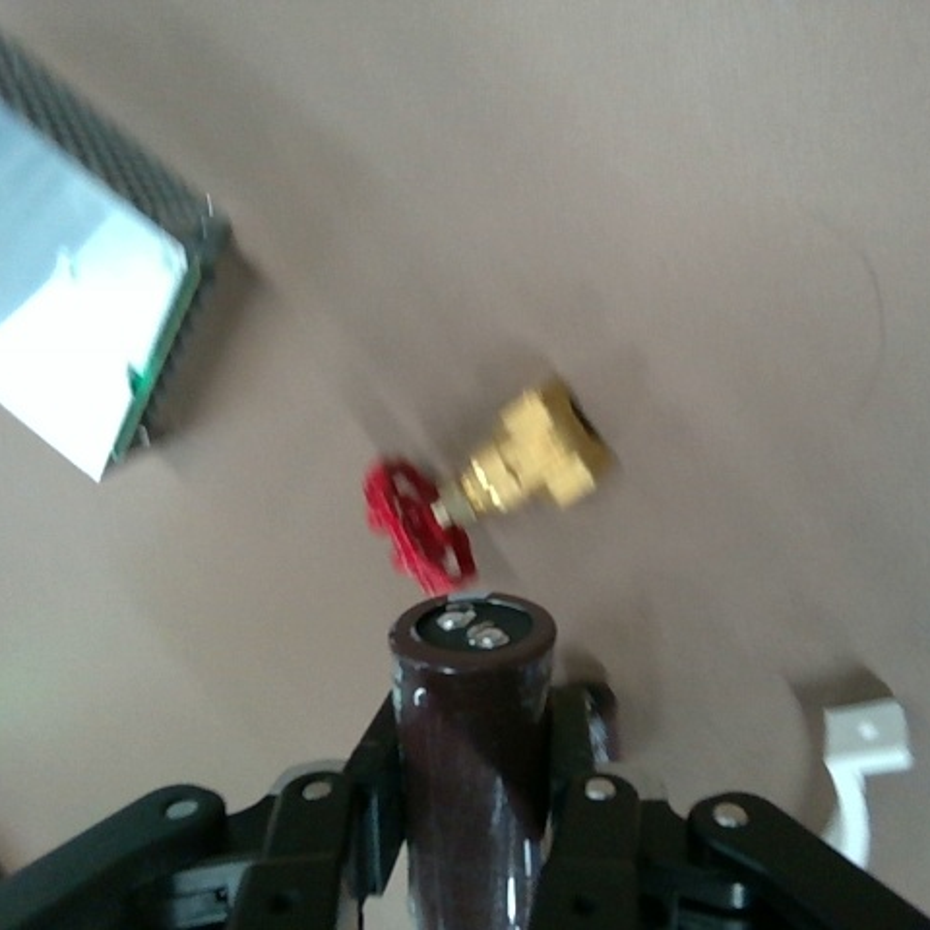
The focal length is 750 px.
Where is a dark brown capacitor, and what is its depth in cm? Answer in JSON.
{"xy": [469, 669], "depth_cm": 12.5}
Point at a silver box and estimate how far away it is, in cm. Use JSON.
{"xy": [49, 330], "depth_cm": 25.3}
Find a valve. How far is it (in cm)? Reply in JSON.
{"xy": [527, 456], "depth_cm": 23.6}
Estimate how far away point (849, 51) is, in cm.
19.4
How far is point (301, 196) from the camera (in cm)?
25.0
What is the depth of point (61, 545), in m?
0.346
